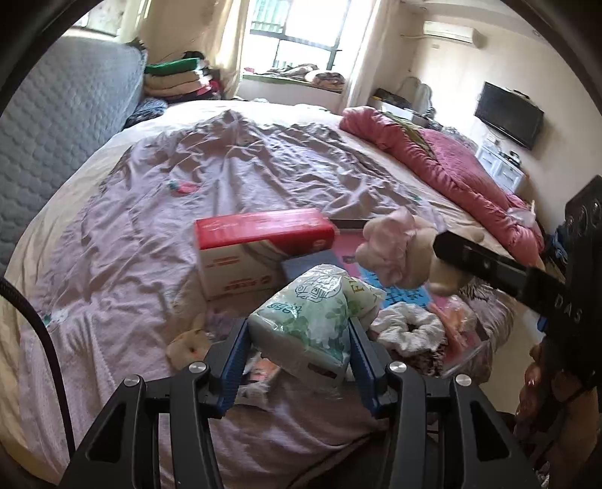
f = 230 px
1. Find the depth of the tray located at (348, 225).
0.416 m
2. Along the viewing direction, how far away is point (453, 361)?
0.257 m
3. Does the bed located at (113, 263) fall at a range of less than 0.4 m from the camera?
yes
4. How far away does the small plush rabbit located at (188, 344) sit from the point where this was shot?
0.202 m
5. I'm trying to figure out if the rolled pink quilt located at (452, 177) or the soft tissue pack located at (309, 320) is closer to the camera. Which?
the soft tissue pack
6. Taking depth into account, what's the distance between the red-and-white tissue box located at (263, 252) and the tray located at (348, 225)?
0.209 m
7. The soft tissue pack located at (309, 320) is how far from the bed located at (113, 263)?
0.323 m
